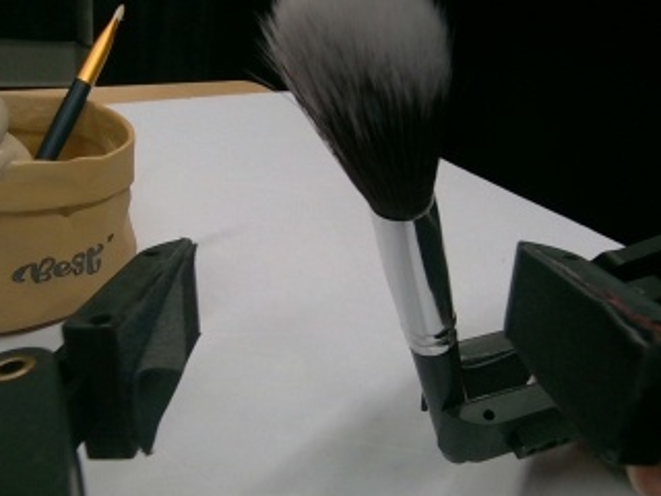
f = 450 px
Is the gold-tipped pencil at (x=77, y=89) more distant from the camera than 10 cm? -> Yes.
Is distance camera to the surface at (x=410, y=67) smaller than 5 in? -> Yes.
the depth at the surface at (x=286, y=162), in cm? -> 39.4 cm.
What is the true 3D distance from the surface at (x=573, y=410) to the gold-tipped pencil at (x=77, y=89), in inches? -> 8.3 in.
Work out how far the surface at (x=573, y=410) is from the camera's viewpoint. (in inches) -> 3.3 in.
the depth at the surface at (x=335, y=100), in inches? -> 2.4 in.
